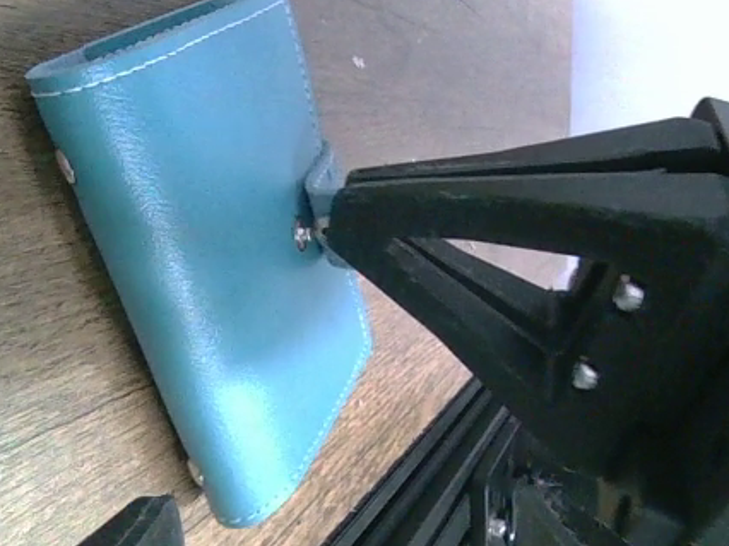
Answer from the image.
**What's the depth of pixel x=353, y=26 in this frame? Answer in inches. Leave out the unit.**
8.9

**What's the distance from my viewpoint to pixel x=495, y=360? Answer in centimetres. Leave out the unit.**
14.3

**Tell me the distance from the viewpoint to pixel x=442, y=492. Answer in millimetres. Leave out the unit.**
332

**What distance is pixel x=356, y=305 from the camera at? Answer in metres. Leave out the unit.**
0.193

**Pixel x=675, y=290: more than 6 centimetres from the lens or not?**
Yes.

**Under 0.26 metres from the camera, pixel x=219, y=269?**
Yes.

